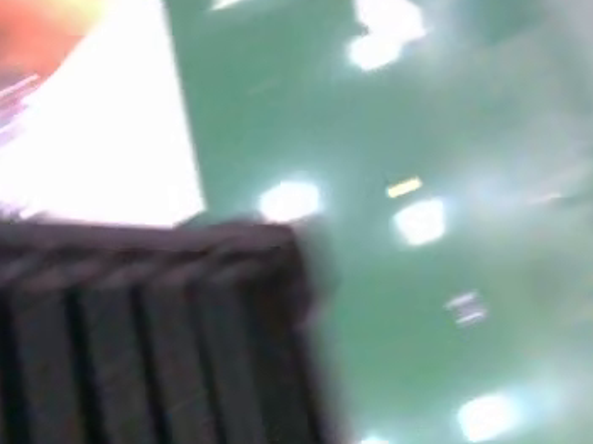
The camera depth at the spot at column 299, row 252 is 0.492m.
The segment joining the spot at column 176, row 292 and the spot at column 222, row 265 has a length of 0.044m.
The photo places the spot at column 120, row 135 at a depth of 0.624m.
The distance between the camera and the spot at column 117, row 345 comes out to 0.402m.
The camera is separated from the spot at column 90, row 193 by 0.568m.
The photo places the spot at column 259, row 431 at a depth of 0.445m.
Seen from the camera, the spot at column 222, row 265 lies at a depth of 0.476m.
Looking through the camera, the spot at column 176, row 292 is about 0.444m away.
